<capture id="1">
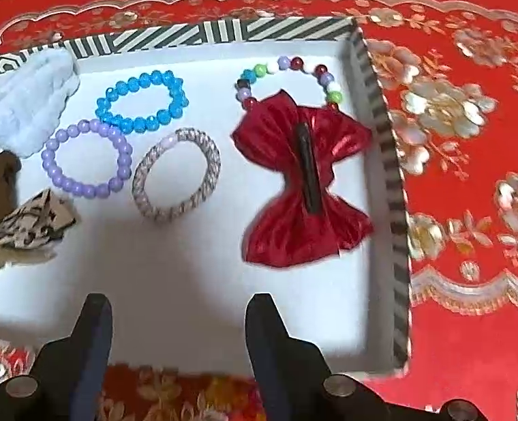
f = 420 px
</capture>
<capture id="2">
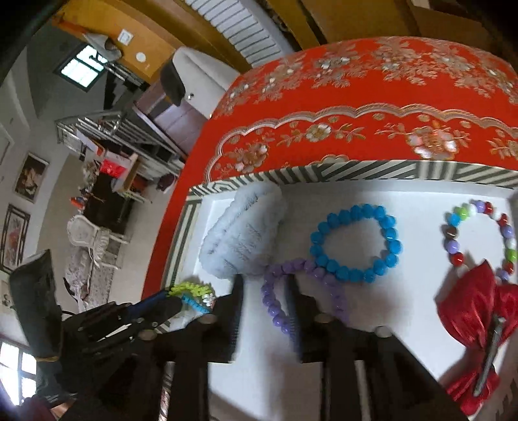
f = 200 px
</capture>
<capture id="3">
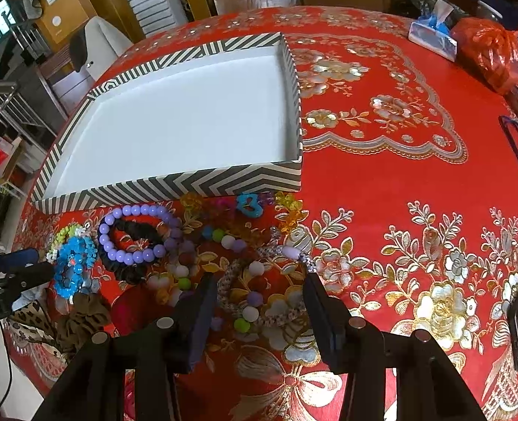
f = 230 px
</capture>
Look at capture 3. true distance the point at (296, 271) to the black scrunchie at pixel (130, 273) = 12 cm
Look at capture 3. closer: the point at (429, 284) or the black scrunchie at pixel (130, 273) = the point at (429, 284)
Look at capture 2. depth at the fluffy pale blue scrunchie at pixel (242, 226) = 14 cm
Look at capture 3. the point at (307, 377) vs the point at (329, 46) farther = the point at (329, 46)
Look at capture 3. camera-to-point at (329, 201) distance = 16 cm
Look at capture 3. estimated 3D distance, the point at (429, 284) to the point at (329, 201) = 10 cm
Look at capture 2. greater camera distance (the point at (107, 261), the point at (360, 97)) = the point at (107, 261)
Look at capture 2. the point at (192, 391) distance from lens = 4 cm
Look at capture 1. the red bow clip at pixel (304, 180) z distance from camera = 22 cm
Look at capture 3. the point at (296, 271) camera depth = 14 cm
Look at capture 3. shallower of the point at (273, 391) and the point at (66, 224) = the point at (273, 391)
